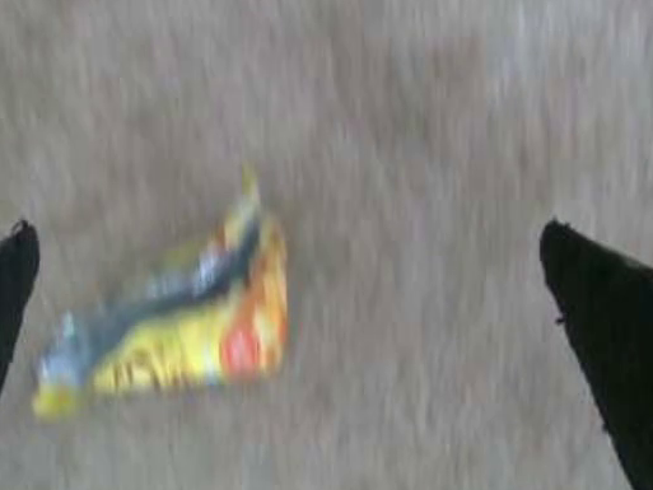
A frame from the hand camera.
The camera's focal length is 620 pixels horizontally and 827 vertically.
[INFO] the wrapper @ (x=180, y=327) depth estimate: 0.237 metres
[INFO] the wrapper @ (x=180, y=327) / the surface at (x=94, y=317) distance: 0.040 metres
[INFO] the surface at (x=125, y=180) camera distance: 0.253 metres
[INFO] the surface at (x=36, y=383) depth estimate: 0.244 metres
